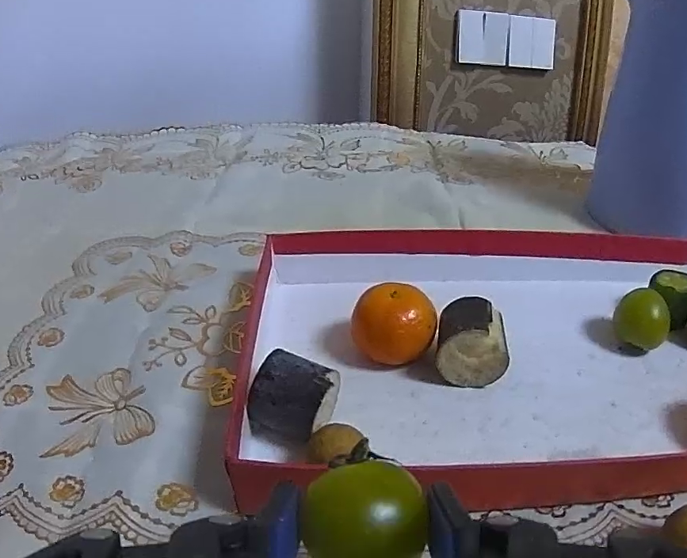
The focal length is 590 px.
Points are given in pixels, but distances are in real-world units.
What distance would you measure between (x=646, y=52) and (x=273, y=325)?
1.158 feet

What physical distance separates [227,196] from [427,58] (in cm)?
53.2

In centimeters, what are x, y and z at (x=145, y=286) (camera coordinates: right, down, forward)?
(-13.0, 0.3, 37.5)

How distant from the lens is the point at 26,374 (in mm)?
295

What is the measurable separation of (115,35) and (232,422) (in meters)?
0.871

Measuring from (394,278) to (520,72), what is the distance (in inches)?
27.51

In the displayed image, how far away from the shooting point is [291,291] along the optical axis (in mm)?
365

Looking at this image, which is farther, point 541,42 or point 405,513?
point 541,42

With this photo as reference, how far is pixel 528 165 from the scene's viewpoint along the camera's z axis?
0.601 m

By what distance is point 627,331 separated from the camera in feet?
1.005

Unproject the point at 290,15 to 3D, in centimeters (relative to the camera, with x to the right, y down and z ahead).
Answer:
(-9.0, -44.1, 91.1)

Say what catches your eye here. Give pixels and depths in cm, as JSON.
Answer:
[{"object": "small longan", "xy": [334, 445], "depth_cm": 22.3}, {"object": "cream embroidered cloth", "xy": [28, 294], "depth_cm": 37.3}, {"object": "green round fruit", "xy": [366, 536], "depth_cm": 12.5}, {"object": "blue electric kettle", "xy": [685, 104], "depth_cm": 38.3}]

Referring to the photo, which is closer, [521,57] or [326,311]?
[326,311]

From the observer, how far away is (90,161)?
605 millimetres

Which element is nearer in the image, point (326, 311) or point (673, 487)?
point (673, 487)

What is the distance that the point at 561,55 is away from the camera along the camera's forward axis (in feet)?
2.993

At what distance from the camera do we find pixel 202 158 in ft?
1.956

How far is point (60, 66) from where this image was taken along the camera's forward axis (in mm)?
878
